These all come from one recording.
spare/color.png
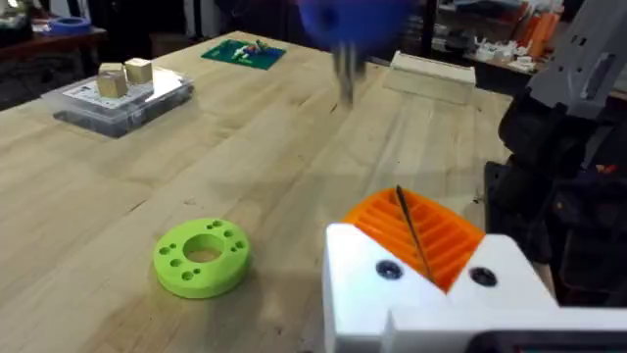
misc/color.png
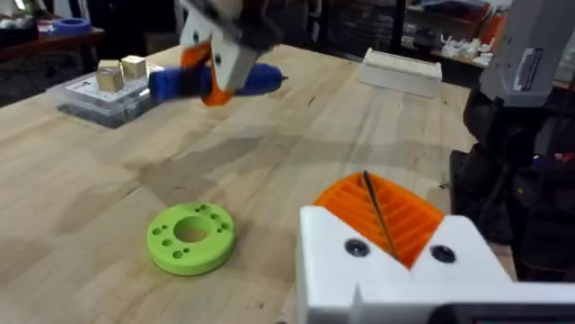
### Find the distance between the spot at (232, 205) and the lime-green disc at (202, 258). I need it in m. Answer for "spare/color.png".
About 0.088 m.

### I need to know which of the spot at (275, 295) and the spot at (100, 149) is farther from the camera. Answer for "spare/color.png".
The spot at (100, 149) is the farther one.

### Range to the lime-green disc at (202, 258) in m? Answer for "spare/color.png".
0.343 m from the camera.

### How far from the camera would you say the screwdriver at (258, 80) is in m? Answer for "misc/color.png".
0.413 m or so.

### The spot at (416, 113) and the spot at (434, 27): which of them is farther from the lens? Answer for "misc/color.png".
The spot at (434, 27) is more distant.

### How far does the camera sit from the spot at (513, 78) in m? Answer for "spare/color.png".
About 1.668 m.

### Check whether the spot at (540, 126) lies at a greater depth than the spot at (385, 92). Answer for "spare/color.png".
no

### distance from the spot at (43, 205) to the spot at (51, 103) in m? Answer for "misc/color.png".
Straight line: 0.263 m.

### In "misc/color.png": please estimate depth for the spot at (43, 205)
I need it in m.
0.367 m, roughly.

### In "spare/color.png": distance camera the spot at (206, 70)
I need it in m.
Around 0.755 m.

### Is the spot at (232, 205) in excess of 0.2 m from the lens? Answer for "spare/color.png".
yes

